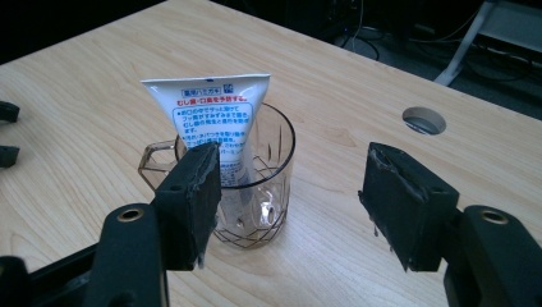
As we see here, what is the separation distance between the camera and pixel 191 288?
0.704 feet

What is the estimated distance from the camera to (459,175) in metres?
0.279

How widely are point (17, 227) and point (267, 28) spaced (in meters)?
0.435

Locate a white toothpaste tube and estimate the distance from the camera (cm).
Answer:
[212,122], 14.5 cm

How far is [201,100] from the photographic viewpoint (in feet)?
0.459

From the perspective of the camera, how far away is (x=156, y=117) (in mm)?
344

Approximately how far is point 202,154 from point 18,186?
304 mm

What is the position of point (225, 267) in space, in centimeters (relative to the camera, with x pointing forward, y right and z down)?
(22.4, -3.6, 9.3)

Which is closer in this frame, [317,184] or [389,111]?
[317,184]

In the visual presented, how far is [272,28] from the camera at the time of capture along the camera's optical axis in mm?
488

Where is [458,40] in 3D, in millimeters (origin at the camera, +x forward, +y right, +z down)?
(1525, 1039, -625)

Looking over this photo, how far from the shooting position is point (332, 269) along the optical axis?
22.2 centimetres

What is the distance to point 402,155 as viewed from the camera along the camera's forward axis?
0.089 metres

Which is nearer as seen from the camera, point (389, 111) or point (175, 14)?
point (389, 111)

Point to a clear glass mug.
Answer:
[261, 186]

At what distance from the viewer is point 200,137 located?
0.146 m

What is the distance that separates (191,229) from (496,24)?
64.81 inches

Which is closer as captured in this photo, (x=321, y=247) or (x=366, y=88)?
(x=321, y=247)

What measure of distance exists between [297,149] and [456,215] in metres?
0.238
